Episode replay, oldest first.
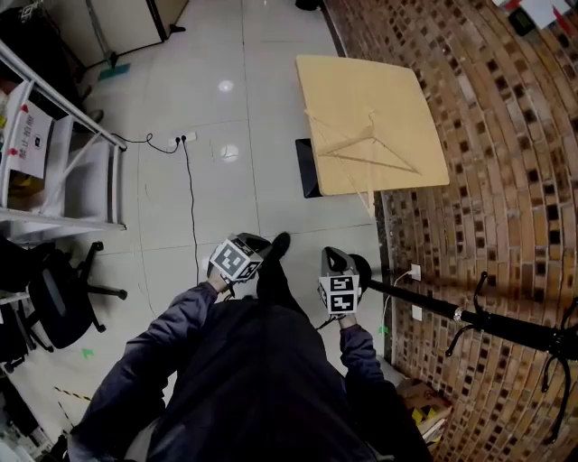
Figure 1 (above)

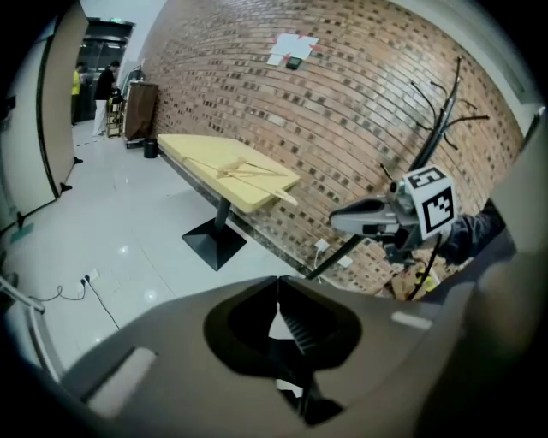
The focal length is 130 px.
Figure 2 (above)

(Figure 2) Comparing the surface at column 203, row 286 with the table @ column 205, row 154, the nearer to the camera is the table @ column 205, row 154.
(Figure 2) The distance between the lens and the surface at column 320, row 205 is 814 millimeters.
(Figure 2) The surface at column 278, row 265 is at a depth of 1077 millimeters.
